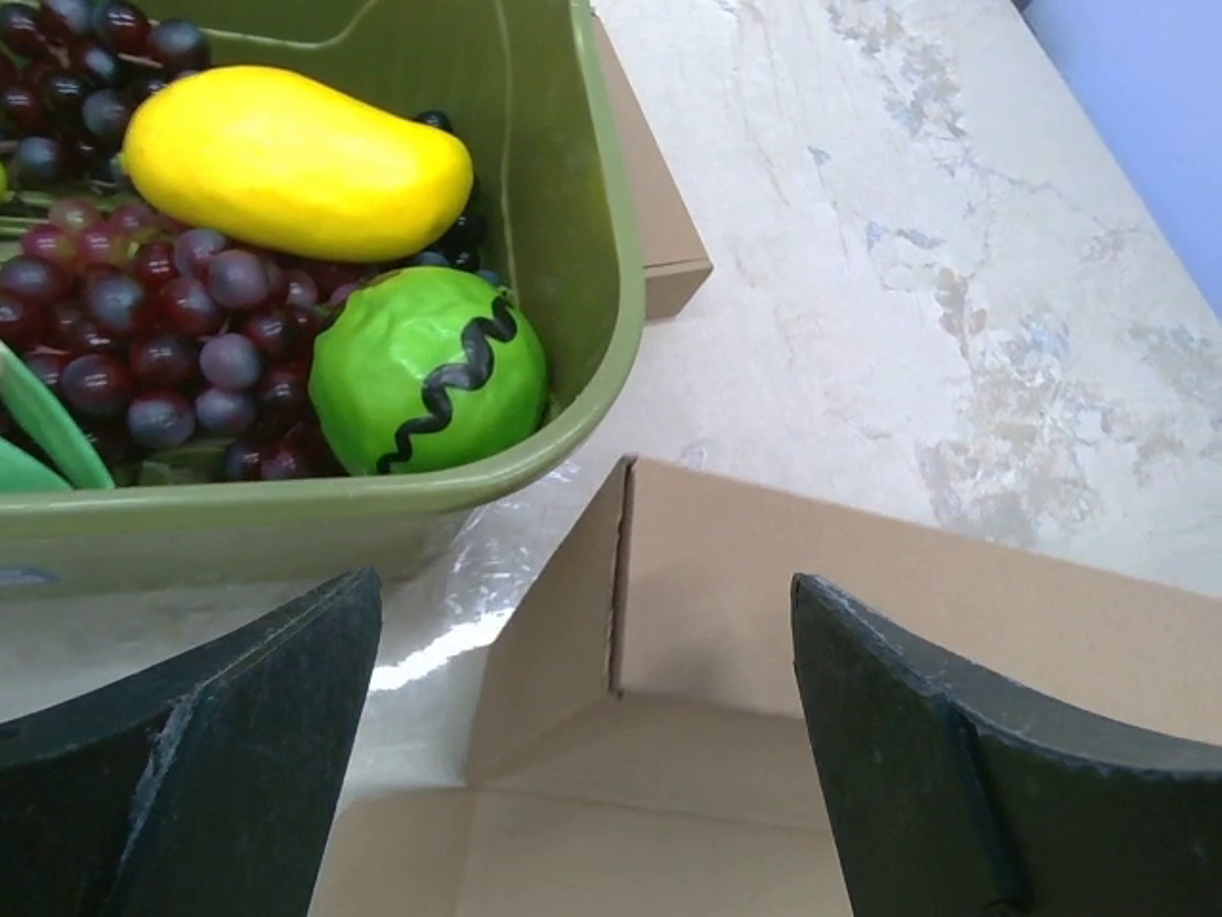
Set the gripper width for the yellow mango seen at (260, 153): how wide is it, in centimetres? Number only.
6.4
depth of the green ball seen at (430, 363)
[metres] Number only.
0.232
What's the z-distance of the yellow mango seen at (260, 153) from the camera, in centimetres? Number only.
26.0
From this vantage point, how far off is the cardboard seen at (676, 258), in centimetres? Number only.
38.6
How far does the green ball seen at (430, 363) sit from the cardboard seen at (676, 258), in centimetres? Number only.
19.3
